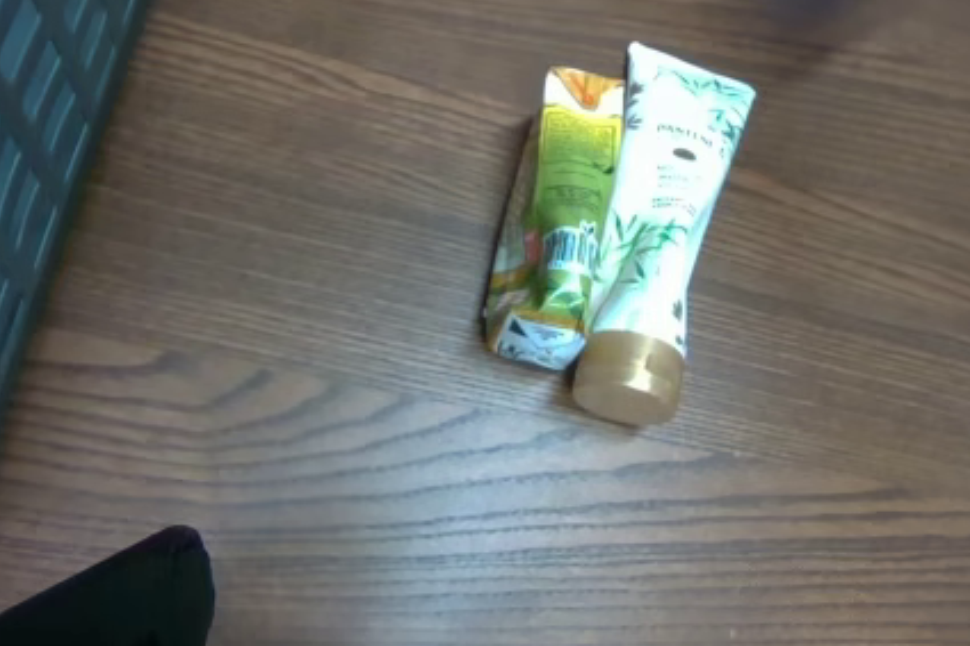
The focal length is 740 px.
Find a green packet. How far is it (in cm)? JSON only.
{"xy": [546, 259], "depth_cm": 31.1}
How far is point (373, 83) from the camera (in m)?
0.38
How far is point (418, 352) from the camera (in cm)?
34.3
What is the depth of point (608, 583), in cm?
33.5
